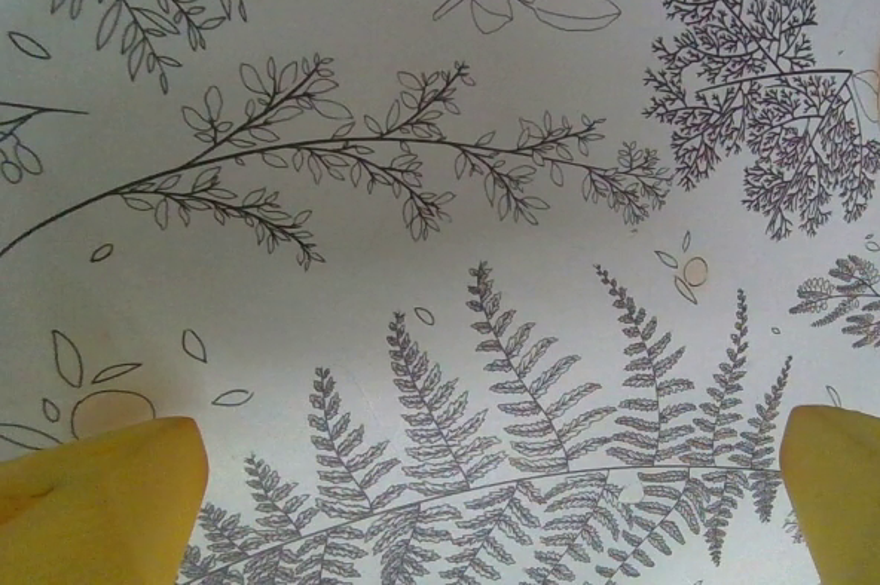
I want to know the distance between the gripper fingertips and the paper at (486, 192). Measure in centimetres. 4.9
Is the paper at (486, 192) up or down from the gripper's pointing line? up
